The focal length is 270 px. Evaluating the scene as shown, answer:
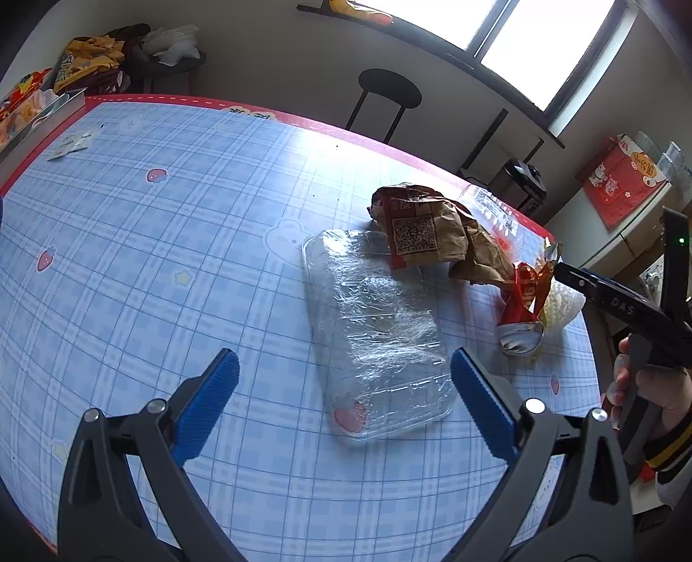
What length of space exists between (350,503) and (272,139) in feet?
1.33

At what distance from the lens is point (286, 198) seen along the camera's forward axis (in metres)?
0.27

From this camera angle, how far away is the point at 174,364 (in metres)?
0.15

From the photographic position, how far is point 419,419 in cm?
18.8

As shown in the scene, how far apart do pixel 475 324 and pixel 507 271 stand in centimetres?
6.8

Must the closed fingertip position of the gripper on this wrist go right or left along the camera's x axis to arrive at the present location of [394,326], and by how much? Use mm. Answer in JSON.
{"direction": "right", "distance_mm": 37}

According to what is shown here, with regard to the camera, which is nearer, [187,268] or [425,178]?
[187,268]

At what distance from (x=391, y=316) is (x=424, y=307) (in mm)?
37

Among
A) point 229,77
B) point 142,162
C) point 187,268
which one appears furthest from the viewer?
point 229,77

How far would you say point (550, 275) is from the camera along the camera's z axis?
0.22m

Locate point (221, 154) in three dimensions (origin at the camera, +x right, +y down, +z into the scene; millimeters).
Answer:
(-153, -150, 274)

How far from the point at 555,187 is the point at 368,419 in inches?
76.64

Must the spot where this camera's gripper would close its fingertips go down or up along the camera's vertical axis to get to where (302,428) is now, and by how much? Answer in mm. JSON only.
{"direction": "down", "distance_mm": 68}

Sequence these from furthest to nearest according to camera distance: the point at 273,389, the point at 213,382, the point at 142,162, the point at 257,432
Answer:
the point at 142,162 > the point at 273,389 > the point at 257,432 > the point at 213,382

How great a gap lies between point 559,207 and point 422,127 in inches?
49.92

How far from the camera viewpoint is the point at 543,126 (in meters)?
0.99

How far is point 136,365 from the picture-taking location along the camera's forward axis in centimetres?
13.7

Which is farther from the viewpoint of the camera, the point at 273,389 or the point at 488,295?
the point at 488,295

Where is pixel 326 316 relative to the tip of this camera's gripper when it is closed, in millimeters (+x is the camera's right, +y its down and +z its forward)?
(-15, -6, 68)

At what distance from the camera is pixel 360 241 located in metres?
0.23

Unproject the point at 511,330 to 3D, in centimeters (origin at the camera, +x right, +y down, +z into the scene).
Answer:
(16.0, 5.1, 21.8)

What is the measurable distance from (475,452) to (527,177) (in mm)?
1204

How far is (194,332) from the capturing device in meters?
0.17

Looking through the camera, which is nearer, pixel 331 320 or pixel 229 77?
pixel 331 320

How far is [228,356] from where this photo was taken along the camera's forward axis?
101 mm

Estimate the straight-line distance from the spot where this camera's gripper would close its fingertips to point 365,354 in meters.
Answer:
0.05

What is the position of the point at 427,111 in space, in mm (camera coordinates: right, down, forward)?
(376, -777, 1025)
